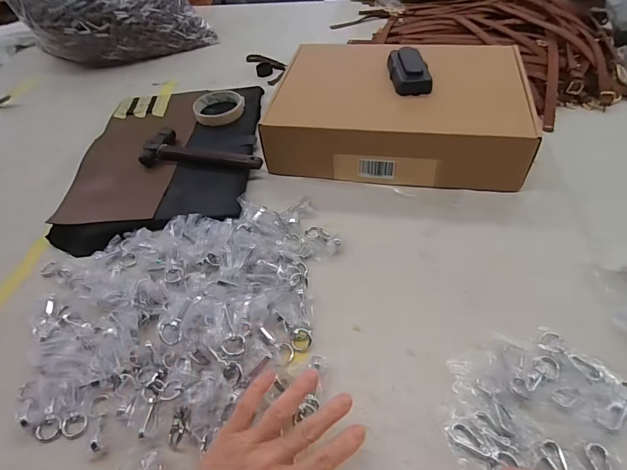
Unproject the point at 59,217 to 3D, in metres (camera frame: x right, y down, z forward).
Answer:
(-0.358, -0.025, 0.552)

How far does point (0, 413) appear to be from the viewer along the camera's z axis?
1.282ft

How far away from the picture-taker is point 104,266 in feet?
1.614

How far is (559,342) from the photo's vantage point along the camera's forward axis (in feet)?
1.252

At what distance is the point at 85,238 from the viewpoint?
53.2 centimetres

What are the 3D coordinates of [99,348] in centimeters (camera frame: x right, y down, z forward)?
(-21.8, 11.5, 39.9)

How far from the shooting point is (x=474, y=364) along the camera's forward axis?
1.212 feet

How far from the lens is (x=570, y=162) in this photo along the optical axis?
2.181ft

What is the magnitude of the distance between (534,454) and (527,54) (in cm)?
67.1

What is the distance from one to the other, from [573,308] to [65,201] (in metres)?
0.660

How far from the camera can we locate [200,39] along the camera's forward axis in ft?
3.037

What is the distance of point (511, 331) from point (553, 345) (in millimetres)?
38

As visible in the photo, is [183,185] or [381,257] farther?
[183,185]

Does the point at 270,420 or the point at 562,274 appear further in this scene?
the point at 562,274

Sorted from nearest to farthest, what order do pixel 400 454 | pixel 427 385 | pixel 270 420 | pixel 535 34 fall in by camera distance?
pixel 270 420 < pixel 400 454 < pixel 427 385 < pixel 535 34

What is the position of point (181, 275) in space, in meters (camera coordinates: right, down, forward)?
(-0.151, 0.046, 0.448)

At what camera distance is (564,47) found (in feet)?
2.298

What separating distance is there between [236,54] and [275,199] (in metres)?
0.512

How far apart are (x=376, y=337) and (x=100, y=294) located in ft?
0.991

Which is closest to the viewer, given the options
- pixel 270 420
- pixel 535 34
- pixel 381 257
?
pixel 270 420

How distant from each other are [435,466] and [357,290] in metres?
0.185

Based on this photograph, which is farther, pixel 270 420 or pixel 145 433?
pixel 145 433

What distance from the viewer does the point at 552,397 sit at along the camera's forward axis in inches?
13.78
